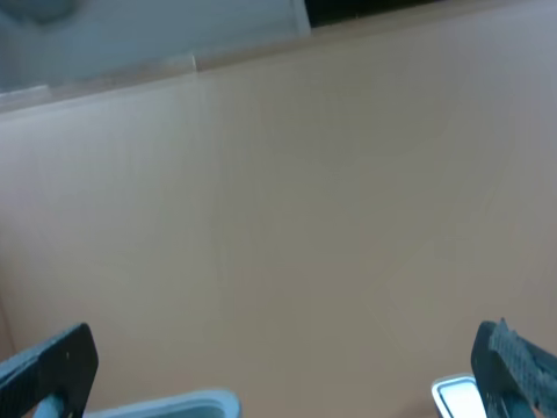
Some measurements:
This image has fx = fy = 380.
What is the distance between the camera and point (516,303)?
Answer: 0.731 metres
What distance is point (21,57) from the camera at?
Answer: 2.470 metres
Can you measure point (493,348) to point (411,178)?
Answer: 0.680 metres
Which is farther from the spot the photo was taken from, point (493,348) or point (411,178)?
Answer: point (411,178)
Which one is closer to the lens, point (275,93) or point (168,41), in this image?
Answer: point (275,93)
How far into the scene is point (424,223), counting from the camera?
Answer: 0.729 metres
